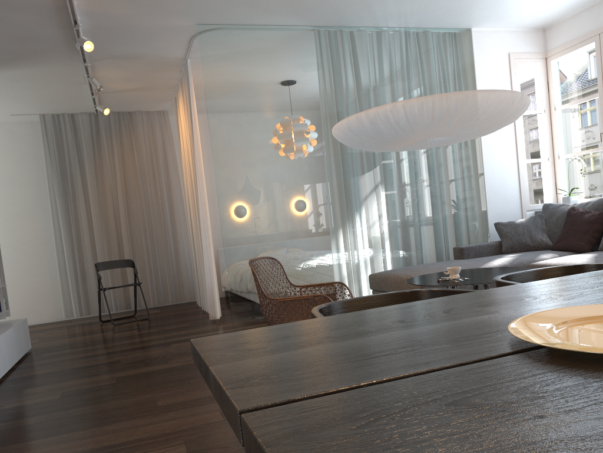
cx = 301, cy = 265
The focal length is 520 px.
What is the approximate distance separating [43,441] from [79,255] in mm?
4908

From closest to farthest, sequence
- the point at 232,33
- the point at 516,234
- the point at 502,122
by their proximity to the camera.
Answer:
1. the point at 502,122
2. the point at 232,33
3. the point at 516,234

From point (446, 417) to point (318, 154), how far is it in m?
4.59

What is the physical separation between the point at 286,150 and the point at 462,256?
199 centimetres

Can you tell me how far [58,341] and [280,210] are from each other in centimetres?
281

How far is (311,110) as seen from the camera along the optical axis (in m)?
4.94

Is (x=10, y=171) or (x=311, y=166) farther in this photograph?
(x=10, y=171)

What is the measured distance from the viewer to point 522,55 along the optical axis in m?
5.66

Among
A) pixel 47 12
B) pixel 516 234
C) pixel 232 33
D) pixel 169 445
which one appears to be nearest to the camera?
pixel 169 445

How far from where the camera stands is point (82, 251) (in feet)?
23.2

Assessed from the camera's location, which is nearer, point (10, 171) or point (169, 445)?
point (169, 445)

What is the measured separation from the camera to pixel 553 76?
22.3m

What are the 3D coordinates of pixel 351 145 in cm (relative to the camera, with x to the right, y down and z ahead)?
(39, -94, 408)

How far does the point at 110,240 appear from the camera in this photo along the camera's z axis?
7158 millimetres

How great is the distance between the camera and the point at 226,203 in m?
4.71

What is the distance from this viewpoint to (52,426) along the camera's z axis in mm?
2772

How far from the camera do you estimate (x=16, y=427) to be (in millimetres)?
2832

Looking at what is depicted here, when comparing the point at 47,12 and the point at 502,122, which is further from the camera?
the point at 47,12

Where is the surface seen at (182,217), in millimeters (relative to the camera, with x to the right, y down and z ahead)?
(-1710, -696, 7503)

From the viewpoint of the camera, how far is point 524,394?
1.91ft

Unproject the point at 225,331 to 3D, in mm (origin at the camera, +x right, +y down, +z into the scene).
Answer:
(-741, 635, 5059)

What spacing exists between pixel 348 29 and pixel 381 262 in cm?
228

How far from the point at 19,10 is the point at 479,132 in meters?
3.59
